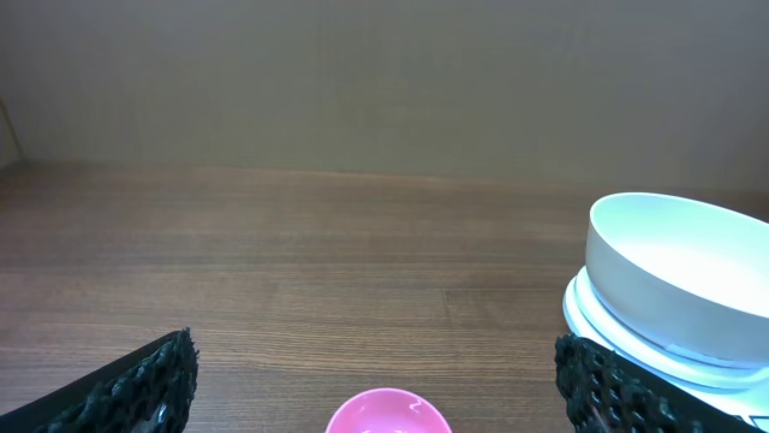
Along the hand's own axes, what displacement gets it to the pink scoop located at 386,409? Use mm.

It's 1 millimetre right, 141 millimetres down and 93 millimetres forward.

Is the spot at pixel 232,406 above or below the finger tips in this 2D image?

The spot at pixel 232,406 appears below the finger tips in the 2D image.

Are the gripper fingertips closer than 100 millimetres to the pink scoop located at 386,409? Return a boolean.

false

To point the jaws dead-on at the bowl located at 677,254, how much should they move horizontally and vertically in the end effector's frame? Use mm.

The sideways and vertical offset from the gripper's axis to the bowl located at 677,254 is 271 millimetres right and 117 millimetres down.

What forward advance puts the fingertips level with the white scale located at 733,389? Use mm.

The white scale located at 733,389 is 118 millimetres ahead.

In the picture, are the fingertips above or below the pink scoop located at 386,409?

The fingertips appear above the pink scoop located at 386,409 in the picture.

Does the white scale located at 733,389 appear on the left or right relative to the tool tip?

Right, that's it.

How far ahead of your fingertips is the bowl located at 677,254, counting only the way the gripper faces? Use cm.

23.7 centimetres more.

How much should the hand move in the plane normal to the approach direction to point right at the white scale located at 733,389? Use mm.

Go 241 millimetres right and 152 millimetres down.

